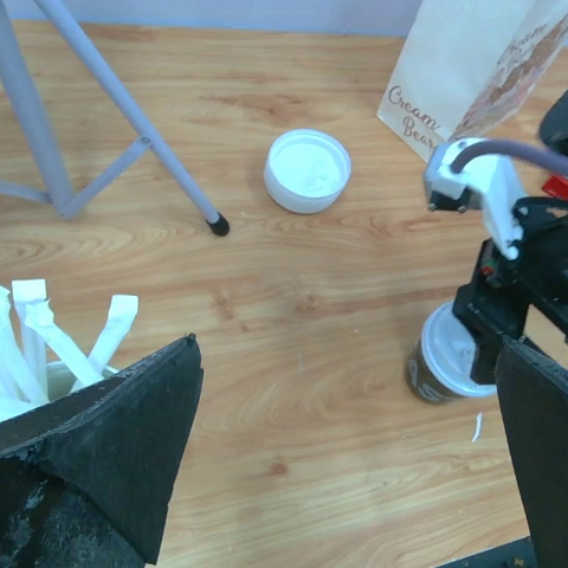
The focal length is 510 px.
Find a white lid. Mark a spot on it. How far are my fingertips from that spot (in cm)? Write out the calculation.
Where the fingertips would meet: pixel (348, 349), depth ≈ 14.9 cm
White lid: pixel (446, 343), depth ≈ 44.5 cm
Ahead = object depth - fingertip depth = 44.5 - 14.9 = 29.6 cm
Right of the fingertips ≈ 8.2 cm
Down from the fingertips ≈ 3.0 cm
Total distance = √(ahead² + right² + down²) = √(29.6² + 8.2² + 3.0²) = 30.9 cm
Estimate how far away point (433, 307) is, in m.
0.586
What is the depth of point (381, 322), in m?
0.560
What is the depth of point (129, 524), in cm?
10.0
